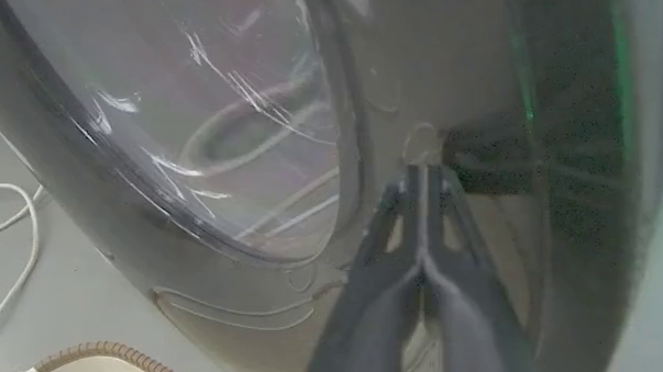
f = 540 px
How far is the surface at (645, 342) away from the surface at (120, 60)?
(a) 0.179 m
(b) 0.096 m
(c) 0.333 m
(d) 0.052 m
c
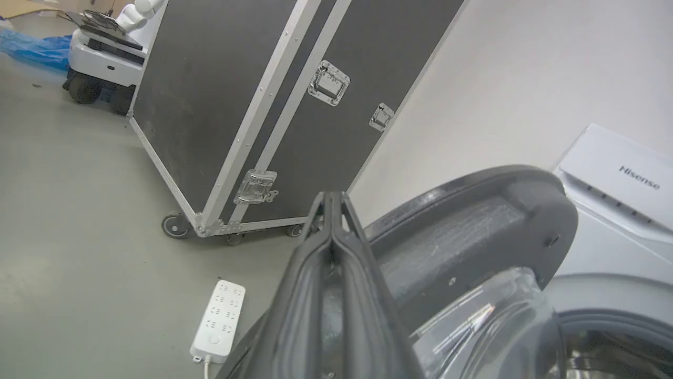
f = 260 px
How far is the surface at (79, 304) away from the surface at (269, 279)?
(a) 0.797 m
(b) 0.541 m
b
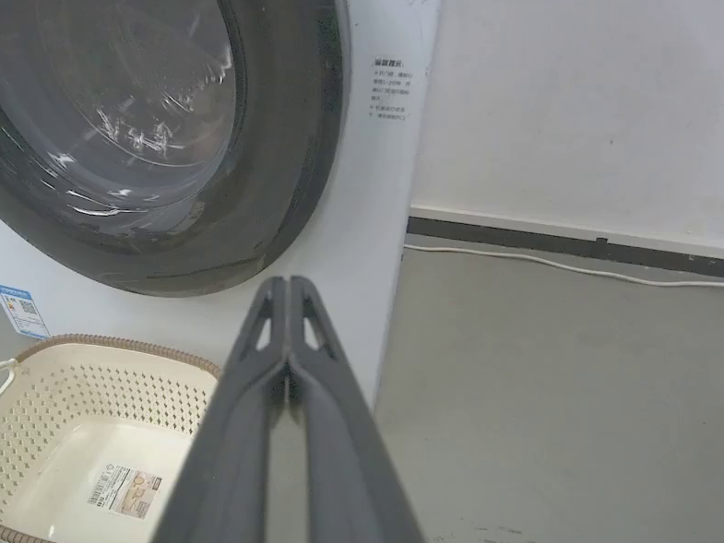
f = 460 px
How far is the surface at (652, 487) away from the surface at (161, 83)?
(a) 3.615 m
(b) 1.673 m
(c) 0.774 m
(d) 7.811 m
c
